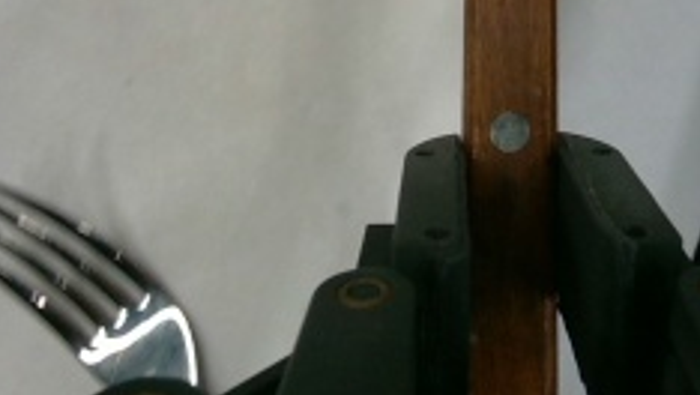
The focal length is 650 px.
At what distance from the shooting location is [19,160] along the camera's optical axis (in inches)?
6.31

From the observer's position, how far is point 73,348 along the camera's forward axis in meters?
0.164

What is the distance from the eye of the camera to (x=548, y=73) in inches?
3.20

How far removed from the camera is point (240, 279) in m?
0.161

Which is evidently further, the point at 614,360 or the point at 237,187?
the point at 237,187

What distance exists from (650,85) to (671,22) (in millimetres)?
17

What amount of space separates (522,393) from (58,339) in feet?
0.385

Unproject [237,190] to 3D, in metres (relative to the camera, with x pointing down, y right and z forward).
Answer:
(-0.002, -0.025, 0.159)

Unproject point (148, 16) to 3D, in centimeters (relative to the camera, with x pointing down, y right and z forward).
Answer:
(-4.2, -4.6, 15.6)

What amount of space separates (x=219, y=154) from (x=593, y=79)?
0.092 metres

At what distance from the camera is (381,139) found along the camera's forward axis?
15.7 cm

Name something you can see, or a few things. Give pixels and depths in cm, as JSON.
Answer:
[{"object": "fork", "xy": [91, 279], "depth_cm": 16.2}, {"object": "riveted wooden handle", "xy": [510, 85], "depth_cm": 8.2}]

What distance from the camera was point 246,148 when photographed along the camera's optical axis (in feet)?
0.518

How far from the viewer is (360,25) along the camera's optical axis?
154 millimetres

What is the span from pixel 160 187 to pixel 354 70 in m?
0.053

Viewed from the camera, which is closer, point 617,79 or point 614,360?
point 614,360

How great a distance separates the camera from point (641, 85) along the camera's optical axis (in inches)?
6.02
